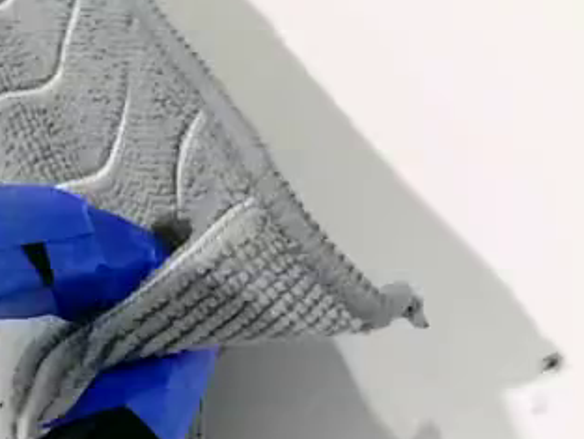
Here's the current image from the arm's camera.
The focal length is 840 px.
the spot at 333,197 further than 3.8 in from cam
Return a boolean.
True
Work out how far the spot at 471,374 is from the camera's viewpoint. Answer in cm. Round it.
Looks like 18 cm.
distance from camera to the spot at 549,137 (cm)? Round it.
Maybe 16 cm.
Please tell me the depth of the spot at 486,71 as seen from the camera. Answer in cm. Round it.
17 cm.
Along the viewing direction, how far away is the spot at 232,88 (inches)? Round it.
Looks like 8 in.
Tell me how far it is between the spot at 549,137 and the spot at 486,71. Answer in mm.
Straight line: 18 mm.
